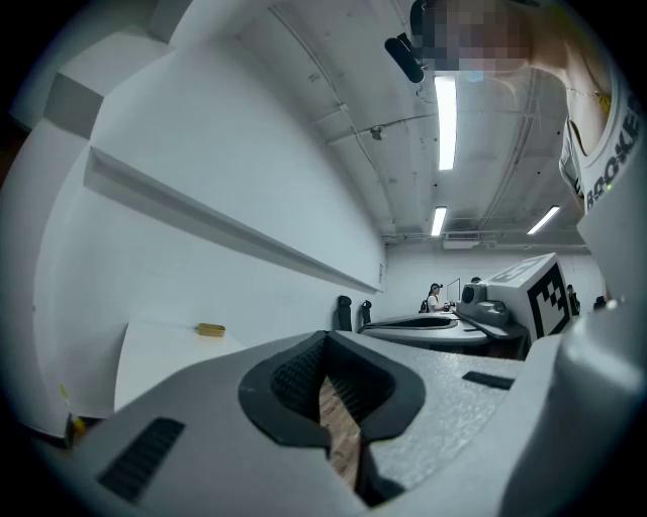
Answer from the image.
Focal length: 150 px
Quick one: depth of the surface at (x=364, y=279)? Reply in plain English. In camera coordinates, the surface at (x=364, y=279) has a depth of 2.97 meters.
The surface at (x=308, y=255): less than 4 meters from camera? (yes/no) yes
camera to the surface at (x=225, y=261) distance pls
Reply in plain English. In camera coordinates, the surface at (x=225, y=261) has a depth of 0.97 meters.
How far off is the surface at (x=367, y=270) from whoever took this picture? Reply in plain English. The range from the camera to the surface at (x=367, y=270) is 3.16 meters.
Work out how far the surface at (x=349, y=118) is from the camera's viewpoint. Reply in plain English. The camera is separated from the surface at (x=349, y=118) by 1.39 meters.
What's the depth of the surface at (x=437, y=274) in this frame? Reply in plain English. In this image, the depth of the surface at (x=437, y=274) is roughly 4.08 meters.
How much is the distance from the surface at (x=367, y=270) to the surface at (x=225, y=261)? Reply in plain English. The distance separating the surface at (x=367, y=270) and the surface at (x=225, y=261) is roughly 2.73 meters.
Could you estimate how far the surface at (x=287, y=280) is from the camera? Reply in plain English. The image puts the surface at (x=287, y=280) at a depth of 1.48 meters.
